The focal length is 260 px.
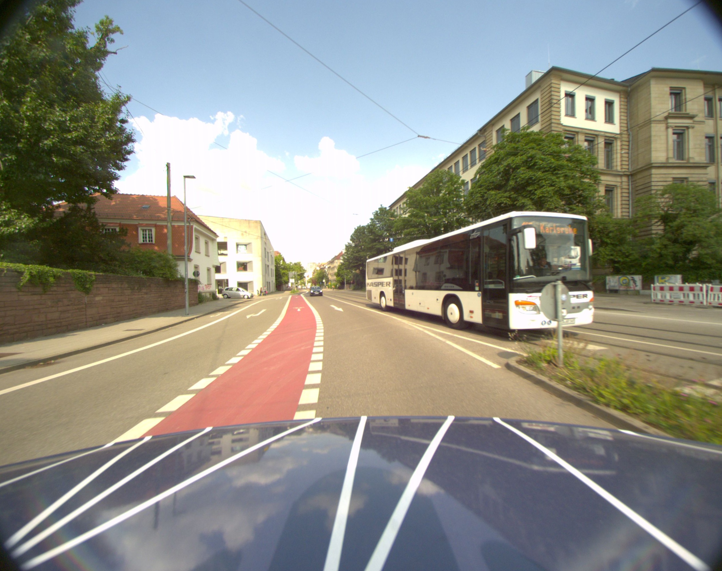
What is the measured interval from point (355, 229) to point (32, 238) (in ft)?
176

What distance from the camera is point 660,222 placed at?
18814 millimetres

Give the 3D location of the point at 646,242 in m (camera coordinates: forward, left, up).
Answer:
(19.75, -22.21, 3.28)

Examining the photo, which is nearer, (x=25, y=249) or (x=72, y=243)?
(x=25, y=249)

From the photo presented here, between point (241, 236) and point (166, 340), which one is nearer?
point (166, 340)

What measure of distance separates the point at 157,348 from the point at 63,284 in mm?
5802

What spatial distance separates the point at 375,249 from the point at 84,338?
36926 millimetres

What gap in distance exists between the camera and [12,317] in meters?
8.43

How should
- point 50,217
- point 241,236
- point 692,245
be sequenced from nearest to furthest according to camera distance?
point 50,217
point 692,245
point 241,236

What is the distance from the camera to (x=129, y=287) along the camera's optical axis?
14147mm

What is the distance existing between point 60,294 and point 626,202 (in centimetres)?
4055

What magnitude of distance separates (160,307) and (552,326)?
21.1m

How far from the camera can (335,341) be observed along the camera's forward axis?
7.87 metres

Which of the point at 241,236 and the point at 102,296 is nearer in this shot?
the point at 102,296

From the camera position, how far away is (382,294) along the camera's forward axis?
14.8 meters

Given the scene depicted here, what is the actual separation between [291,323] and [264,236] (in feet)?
146

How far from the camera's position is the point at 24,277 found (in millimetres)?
8682

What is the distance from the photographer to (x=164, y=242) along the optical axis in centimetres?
2380

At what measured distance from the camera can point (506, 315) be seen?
592 centimetres

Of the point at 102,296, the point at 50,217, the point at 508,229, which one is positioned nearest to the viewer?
the point at 508,229

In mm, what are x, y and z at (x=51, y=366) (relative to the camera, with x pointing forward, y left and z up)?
(6830, 8059, -2108)

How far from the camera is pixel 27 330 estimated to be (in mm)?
8875

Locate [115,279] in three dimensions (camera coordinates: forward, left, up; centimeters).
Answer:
(1309, 1228, 28)
